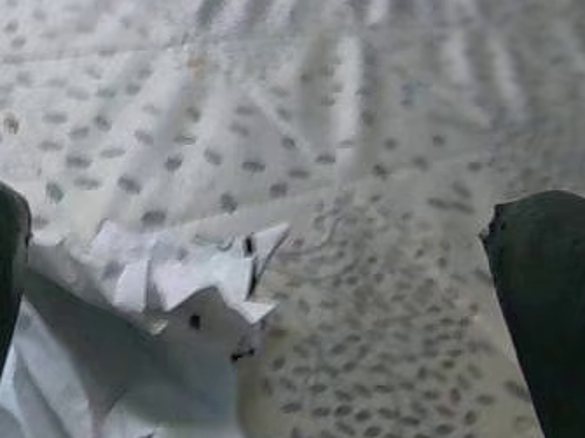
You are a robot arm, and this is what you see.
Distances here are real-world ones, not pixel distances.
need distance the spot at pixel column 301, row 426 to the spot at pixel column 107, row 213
I get 88 millimetres.
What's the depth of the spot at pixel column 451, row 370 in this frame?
I'd estimate 211 millimetres.
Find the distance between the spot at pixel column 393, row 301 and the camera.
About 225 millimetres from the camera.
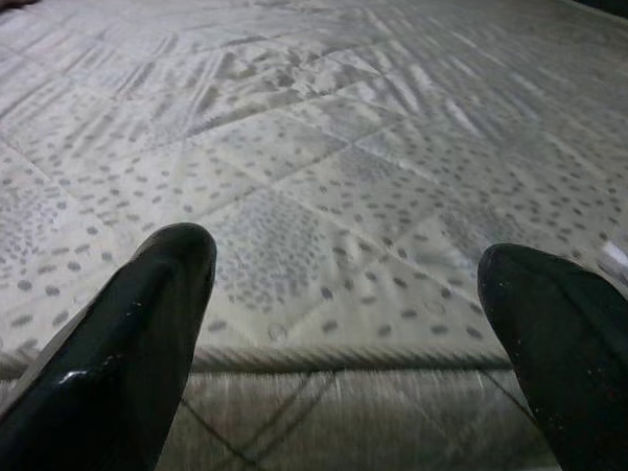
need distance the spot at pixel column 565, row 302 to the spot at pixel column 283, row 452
I get 157 millimetres.
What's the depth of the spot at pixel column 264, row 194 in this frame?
I'd estimate 291 millimetres.
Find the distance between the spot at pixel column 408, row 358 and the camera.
About 199 millimetres from the camera.
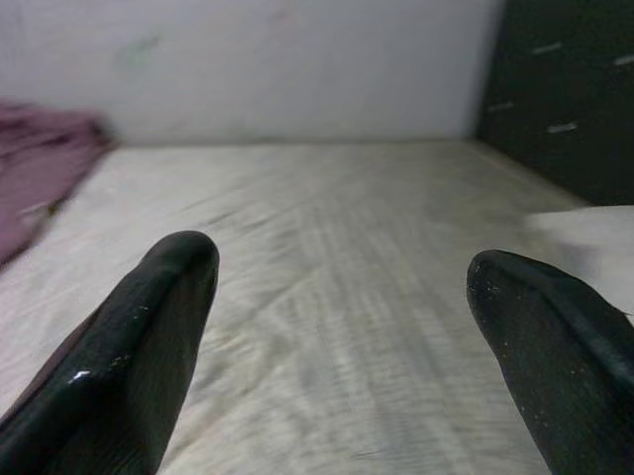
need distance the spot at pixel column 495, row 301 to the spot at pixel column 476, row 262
I get 12 millimetres.
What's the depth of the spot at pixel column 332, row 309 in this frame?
I'd estimate 647 millimetres.
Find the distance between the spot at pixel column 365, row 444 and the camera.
About 452 millimetres from the camera.
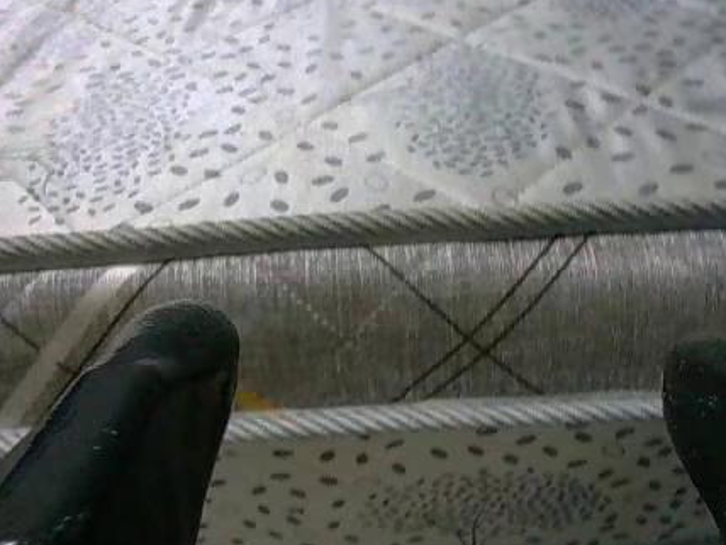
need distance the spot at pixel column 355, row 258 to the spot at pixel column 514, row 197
I get 62 millimetres.
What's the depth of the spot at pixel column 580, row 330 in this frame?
I'd estimate 235 millimetres.
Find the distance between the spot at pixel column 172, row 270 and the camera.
About 247 millimetres from the camera.
